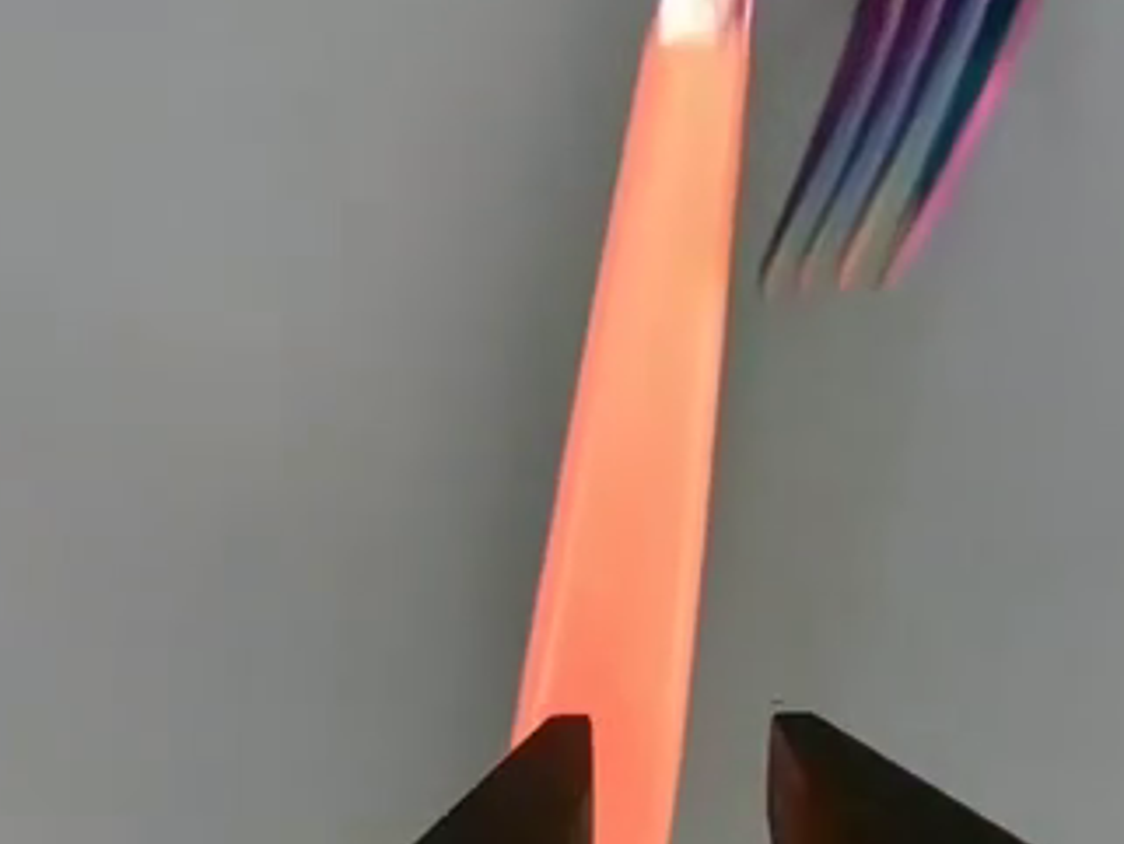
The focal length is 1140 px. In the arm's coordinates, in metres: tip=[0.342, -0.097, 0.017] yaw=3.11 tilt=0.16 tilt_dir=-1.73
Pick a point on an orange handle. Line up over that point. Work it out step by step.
Orange handle: pixel (632, 551)
Going straight down, the gripper lands at: (649, 669)
Error right in the image ≈ -0.003 m
Error up in the image ≈ 0.016 m
Image right, in the arm's axes = (cos(yaw), sin(yaw)) = (cos(3.11), sin(3.11)) = (-1.000, 0.032)
Image up, in the arm's axes = (-sin(yaw), cos(yaw)) = (-0.032, -1.000)
Move = error right × image right + error up × image up = -0.003 × (-1.000, 0.032) + 0.016 × (-0.032, -1.000) = (0.002, -0.016) m
Target = tip + move = (0.342, -0.097) + (0.002, -0.016) = (0.344, -0.113) m
Distance to move = √(0.002² + (-0.016)²) = 0.016 m
Lined up already (within 0.02 m)? 0.016 < 0.02, so yes
